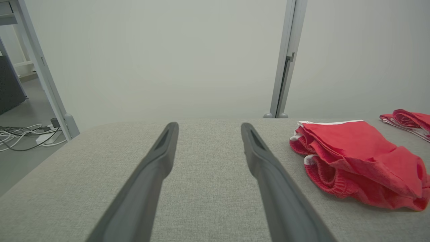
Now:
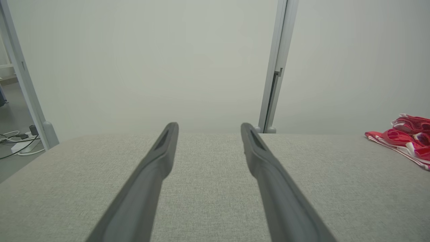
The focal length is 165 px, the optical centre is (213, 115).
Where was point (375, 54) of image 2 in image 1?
[392, 35]
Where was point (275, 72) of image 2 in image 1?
[287, 57]
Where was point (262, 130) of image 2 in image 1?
[274, 115]
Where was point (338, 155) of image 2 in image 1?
hidden
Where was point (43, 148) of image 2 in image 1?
[65, 139]
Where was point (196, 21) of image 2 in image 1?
[205, 8]
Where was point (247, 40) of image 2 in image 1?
[257, 26]
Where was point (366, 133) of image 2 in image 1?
[381, 116]
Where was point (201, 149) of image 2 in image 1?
[215, 133]
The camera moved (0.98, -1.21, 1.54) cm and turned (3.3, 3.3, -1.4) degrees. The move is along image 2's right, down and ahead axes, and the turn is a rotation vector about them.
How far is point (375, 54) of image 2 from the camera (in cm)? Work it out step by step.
Match in image 1: (392, 35)
Lens distortion: too large to triangulate
Depth ≈ 62.4 cm
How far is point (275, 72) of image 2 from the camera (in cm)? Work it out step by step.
Match in image 1: (287, 57)
Lens distortion: small
With the camera's turn undone = (287, 57) rotated by (-3.3, -3.3, 1.4) degrees = (276, 70)
Parallax in y = 70 - 72 = -2 px, too small to triangulate
Depth ≈ 66.5 cm
